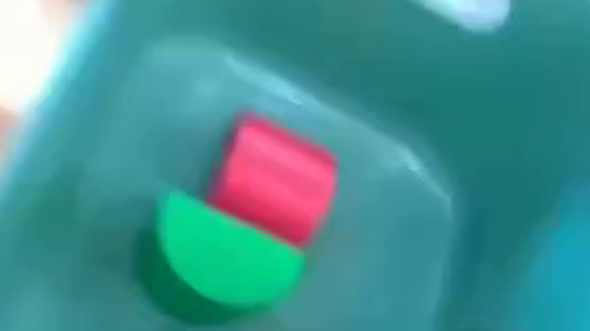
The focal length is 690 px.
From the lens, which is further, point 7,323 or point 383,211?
point 383,211

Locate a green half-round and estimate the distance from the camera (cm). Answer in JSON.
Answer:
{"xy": [221, 259], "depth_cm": 17.3}

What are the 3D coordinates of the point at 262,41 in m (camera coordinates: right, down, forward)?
(-0.010, -0.038, 0.217)

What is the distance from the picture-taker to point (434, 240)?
0.749 ft

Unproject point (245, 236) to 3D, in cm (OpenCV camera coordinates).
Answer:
(-1.3, 1.9, 17.8)

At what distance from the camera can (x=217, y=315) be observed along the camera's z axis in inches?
7.04

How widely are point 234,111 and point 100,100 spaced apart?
4.4cm

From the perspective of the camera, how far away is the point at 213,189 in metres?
0.191

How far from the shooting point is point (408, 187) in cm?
23.2

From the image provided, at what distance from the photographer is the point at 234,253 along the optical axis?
0.175m

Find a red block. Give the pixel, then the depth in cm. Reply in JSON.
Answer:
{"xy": [272, 175], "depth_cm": 19.0}

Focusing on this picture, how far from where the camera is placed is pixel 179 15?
0.206 metres

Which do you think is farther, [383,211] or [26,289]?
[383,211]

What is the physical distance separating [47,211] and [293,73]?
0.090m

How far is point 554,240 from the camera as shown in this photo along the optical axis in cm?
20.2

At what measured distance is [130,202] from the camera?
7.66 inches

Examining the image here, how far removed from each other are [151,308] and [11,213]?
0.052 metres

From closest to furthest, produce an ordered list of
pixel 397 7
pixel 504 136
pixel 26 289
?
pixel 26 289
pixel 397 7
pixel 504 136

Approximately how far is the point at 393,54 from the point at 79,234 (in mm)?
105
